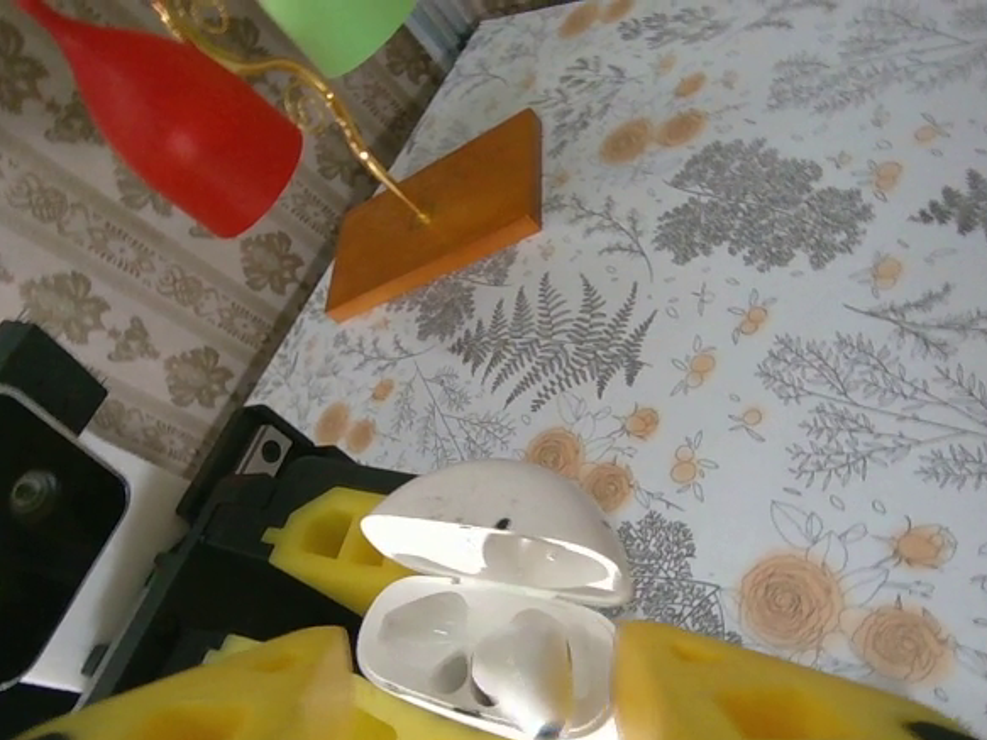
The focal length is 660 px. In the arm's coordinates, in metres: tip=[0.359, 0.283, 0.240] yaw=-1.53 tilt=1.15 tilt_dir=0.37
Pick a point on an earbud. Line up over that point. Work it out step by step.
Earbud: at (522, 668)
Spot straight below the gripper: (505, 665)
Gap right in the picture ≈ 0.003 m
Gap up in the picture ≈ -0.001 m
Picture right, in the arm's axes = (cos(yaw), sin(yaw)) = (cos(-1.53), sin(-1.53)) = (0.041, -0.999)
Picture up, in the arm's axes = (-sin(yaw), cos(yaw)) = (0.999, 0.041)
Move = gap right × picture right + gap up × picture up = 0.003 × (0.041, -0.999) + (-0.001) × (0.999, 0.041) = (-0.001, -0.003) m
New position = tip + move = (0.359, 0.283) + (-0.001, -0.003) = (0.358, 0.280) m
Length of the move = √((-0.001)² + (-0.003)²) = 0.003 m
Lined up before the move (within 0.02 m)? 0.003 < 0.02, so yes
